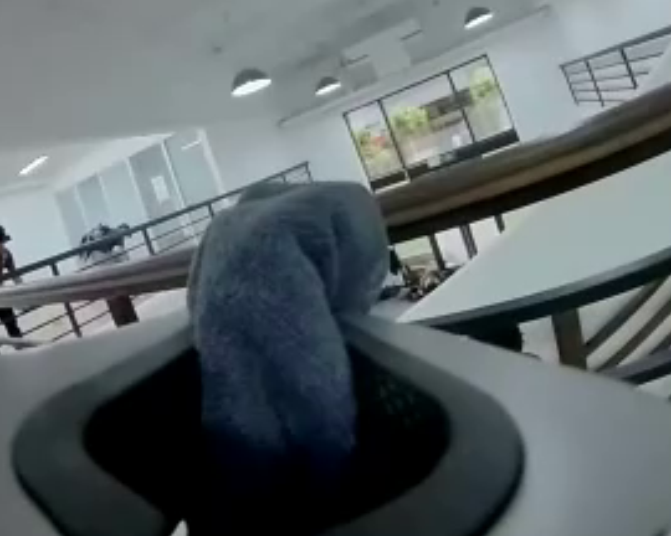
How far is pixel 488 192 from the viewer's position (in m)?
0.494

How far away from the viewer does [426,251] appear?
29.463ft

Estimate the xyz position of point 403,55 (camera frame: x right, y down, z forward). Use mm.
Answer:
(1241, -3419, 5549)

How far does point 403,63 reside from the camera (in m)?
5.610

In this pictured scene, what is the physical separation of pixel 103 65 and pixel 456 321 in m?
4.533

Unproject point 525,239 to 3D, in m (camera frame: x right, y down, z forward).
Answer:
(0.996, -0.105, 1.948)

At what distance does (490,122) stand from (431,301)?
6530 millimetres

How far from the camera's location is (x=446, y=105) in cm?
744.4

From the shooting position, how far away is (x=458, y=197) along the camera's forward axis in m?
0.508

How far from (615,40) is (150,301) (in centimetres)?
681.4

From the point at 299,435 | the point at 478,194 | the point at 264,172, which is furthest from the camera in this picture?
the point at 264,172

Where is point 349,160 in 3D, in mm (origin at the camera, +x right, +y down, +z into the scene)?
(348, -2419, 8394)

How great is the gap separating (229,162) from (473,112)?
514.3cm

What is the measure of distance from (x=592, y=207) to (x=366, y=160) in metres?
7.043

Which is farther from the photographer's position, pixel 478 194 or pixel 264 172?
pixel 264 172

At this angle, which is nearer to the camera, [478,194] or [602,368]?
[478,194]

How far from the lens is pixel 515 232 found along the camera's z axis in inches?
76.93

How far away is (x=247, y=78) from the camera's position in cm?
383.2

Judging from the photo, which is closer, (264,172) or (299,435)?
(299,435)

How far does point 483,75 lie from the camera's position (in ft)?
22.758

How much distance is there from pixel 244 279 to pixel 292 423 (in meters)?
0.044

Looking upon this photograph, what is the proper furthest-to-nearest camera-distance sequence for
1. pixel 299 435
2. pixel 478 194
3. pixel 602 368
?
pixel 602 368 → pixel 478 194 → pixel 299 435

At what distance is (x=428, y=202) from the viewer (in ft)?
1.725
